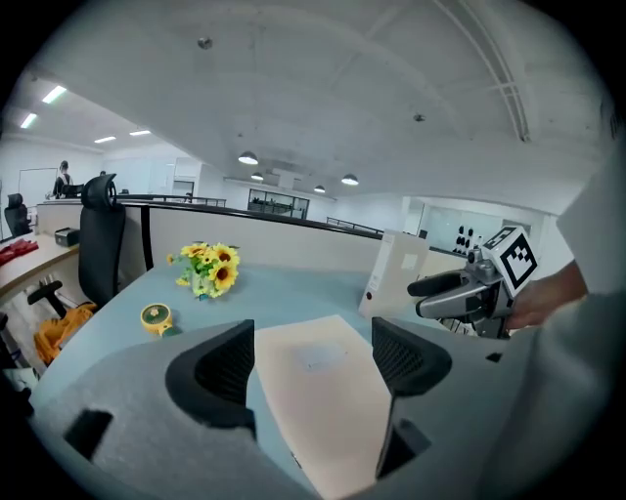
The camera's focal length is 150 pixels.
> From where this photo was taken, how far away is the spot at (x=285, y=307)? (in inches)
18.2 in
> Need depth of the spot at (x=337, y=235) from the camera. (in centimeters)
83.0 cm
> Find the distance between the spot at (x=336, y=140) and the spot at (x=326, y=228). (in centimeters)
421.7 cm
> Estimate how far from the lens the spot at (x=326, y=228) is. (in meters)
0.799 m
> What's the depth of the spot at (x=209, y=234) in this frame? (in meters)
0.626 m
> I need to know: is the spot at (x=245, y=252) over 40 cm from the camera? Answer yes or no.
yes
